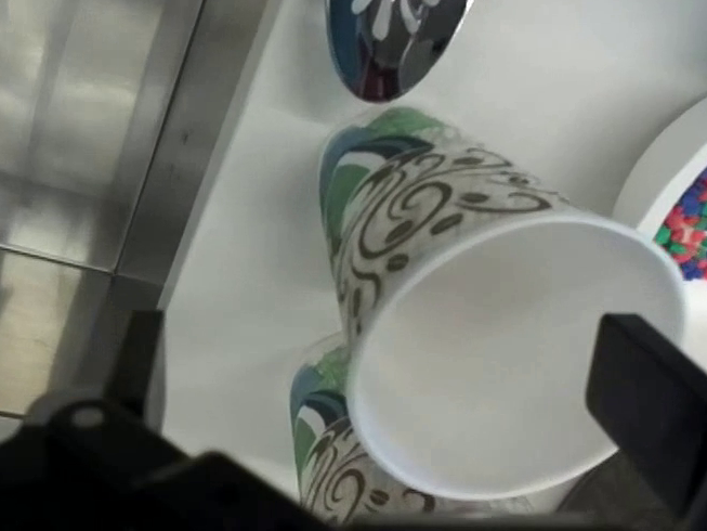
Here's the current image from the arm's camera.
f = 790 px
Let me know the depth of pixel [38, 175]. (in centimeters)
The estimated depth of pixel [38, 175] from the camera is 44.2 centimeters.
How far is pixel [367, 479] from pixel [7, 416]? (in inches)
A straight line from pixel [367, 479] to pixel [7, 416] would be 7.1 inches long.
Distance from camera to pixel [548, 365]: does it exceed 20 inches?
no
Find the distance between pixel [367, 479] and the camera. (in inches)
Measured from the camera, pixel [367, 479] is 10.5 inches away.
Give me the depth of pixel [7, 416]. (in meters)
The distance between the lens and pixel [7, 416] is 0.345 meters.
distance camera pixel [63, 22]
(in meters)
Pixel [63, 22] has a depth from the camera of 0.406 meters.
